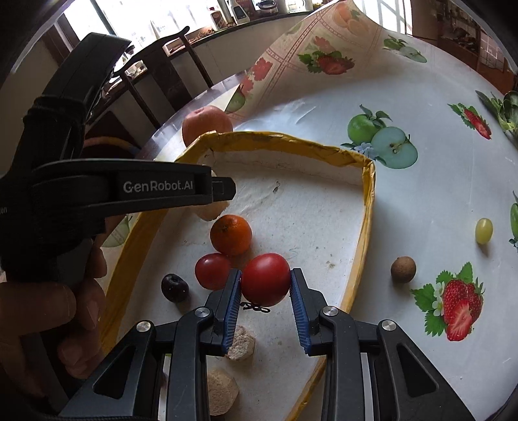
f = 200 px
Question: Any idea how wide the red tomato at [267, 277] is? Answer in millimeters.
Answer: 27

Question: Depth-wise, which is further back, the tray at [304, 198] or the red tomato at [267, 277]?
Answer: tray

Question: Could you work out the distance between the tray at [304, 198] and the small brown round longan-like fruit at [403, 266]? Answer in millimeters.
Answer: 107

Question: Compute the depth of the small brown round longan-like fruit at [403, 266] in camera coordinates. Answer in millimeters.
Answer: 117

